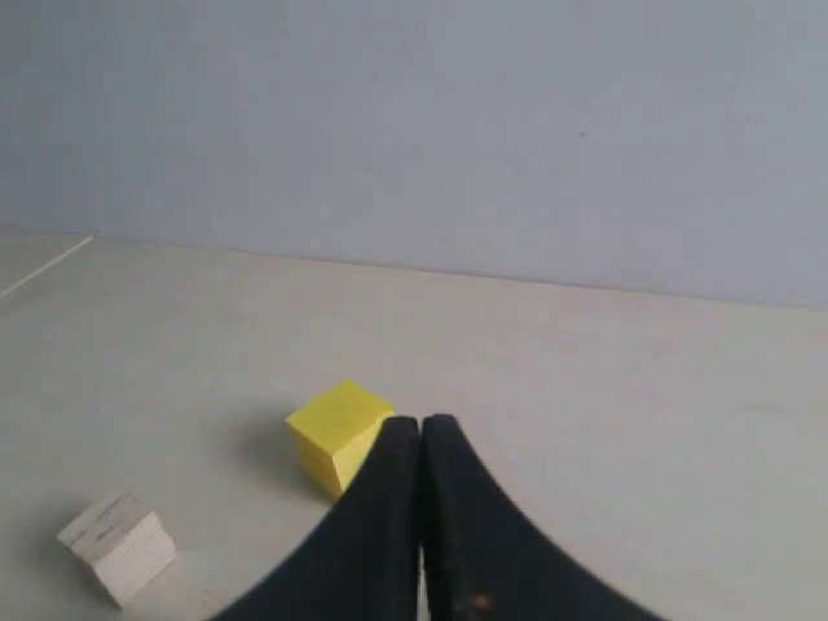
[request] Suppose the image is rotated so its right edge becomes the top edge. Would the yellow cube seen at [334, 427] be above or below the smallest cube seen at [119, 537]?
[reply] Above
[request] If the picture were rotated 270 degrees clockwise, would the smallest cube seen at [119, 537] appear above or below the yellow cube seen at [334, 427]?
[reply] Below
